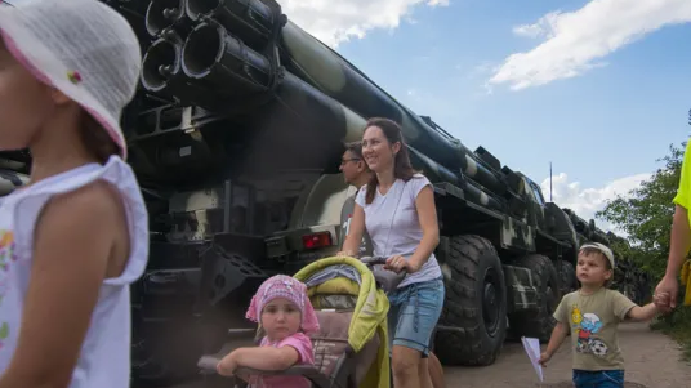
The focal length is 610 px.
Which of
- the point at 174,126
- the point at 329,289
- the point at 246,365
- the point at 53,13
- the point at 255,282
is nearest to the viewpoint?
the point at 53,13

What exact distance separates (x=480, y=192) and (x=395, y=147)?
456 centimetres

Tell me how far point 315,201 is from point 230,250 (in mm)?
923

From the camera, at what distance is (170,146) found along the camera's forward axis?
5.99 metres

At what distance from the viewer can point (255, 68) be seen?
4.64 metres

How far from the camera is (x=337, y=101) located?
574 cm

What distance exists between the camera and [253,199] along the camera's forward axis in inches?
224

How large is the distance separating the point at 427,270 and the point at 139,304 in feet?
10.1

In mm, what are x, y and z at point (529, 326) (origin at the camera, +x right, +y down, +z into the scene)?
(2849, 2060, 9368)

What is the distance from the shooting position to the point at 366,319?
8.13 ft

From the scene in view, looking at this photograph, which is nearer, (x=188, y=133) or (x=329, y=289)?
(x=329, y=289)

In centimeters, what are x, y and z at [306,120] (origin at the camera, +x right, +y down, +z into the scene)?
(-34, -64, 531)

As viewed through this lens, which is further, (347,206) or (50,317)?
(347,206)

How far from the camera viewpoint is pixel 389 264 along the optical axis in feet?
9.14

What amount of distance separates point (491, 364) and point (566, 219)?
6.34 meters

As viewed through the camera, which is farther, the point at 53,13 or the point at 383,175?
the point at 383,175

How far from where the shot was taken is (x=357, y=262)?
2753 mm

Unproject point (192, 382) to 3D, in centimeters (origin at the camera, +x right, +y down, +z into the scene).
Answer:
(-154, 190, 609)

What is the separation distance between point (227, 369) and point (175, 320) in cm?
351

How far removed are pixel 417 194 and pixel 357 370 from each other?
1073 mm

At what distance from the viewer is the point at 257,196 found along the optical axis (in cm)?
577

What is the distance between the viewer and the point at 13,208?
81 cm

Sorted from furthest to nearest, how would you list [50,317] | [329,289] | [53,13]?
[329,289] → [53,13] → [50,317]
